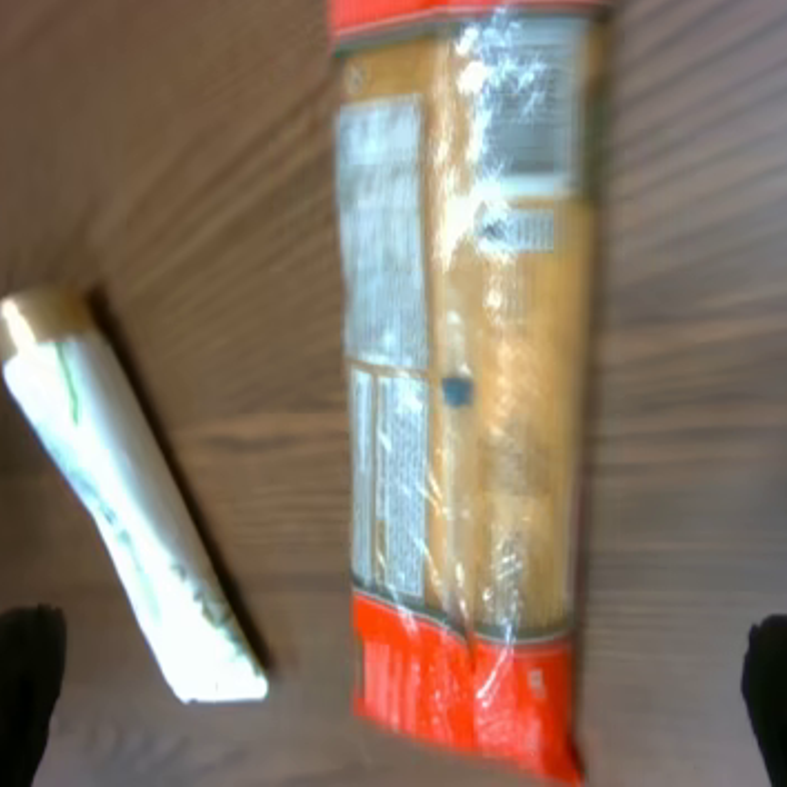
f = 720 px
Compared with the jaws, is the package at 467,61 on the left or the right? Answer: right
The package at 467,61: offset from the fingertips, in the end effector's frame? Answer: Right: 16 mm, up: 70 mm and forward: 140 mm.
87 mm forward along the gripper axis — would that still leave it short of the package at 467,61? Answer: Yep.
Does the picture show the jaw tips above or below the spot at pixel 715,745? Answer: Above.
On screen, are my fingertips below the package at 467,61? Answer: Yep.
